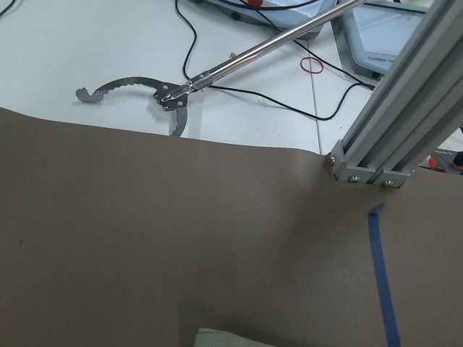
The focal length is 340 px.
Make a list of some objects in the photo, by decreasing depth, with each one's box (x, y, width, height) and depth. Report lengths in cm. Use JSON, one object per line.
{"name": "metal claw tool", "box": [76, 0, 291, 137], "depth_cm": 45.6}
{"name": "blue tape strip", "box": [368, 205, 33, 142], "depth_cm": 25.8}

